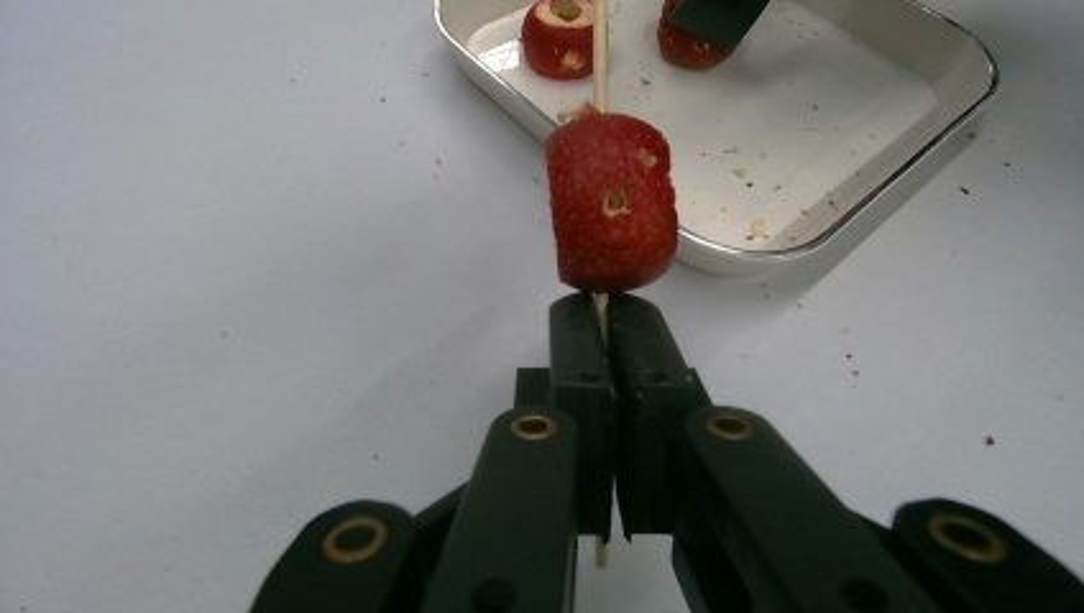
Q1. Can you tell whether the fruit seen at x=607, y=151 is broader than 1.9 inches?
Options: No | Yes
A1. No

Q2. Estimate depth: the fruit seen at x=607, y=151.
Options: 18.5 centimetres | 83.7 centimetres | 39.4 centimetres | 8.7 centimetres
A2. 8.7 centimetres

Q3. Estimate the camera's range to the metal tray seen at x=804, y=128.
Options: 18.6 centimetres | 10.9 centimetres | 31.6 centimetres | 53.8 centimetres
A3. 18.6 centimetres

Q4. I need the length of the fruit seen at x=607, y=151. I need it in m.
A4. 0.029 metres

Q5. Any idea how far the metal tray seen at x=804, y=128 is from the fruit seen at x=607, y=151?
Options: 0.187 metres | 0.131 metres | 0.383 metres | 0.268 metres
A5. 0.131 metres

